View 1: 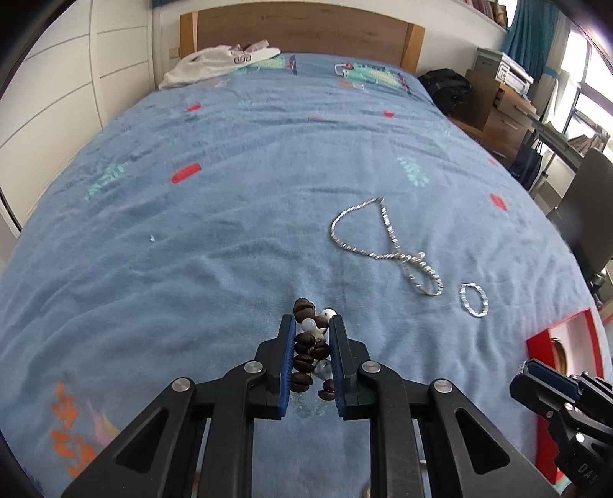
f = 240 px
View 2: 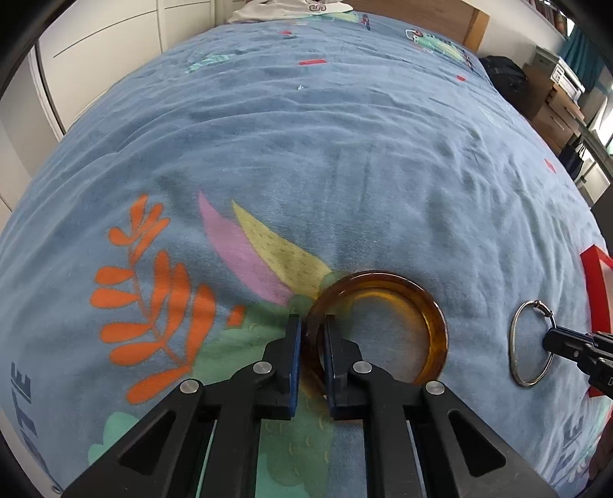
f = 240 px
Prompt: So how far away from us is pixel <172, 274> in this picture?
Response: 0.113 m

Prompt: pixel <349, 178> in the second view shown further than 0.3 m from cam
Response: No

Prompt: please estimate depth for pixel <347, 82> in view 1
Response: 0.777 m

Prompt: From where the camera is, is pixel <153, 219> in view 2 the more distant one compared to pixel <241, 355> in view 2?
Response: Yes

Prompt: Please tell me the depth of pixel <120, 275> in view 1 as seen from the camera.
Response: 0.178 m

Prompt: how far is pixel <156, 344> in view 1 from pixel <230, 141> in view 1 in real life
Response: 0.329 m

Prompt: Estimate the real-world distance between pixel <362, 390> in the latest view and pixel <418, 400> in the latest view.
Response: 0.020 m

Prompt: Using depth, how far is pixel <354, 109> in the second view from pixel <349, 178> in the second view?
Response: 0.105 m

